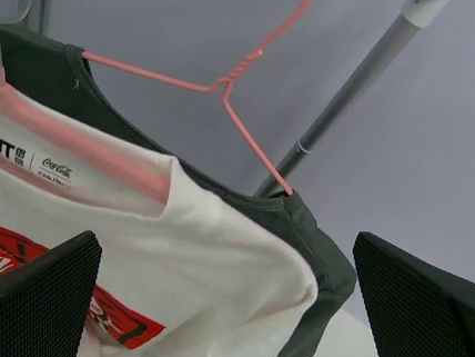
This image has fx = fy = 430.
Right now, the t-shirt @ (x=47, y=69) is 221 mm from the gripper tips.
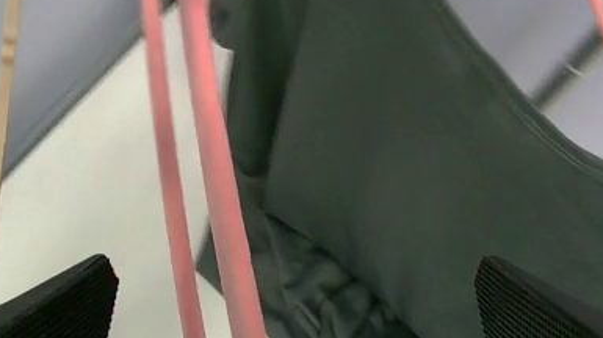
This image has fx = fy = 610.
Right now, the t-shirt @ (x=393, y=158) is 266 mm from the gripper tips.
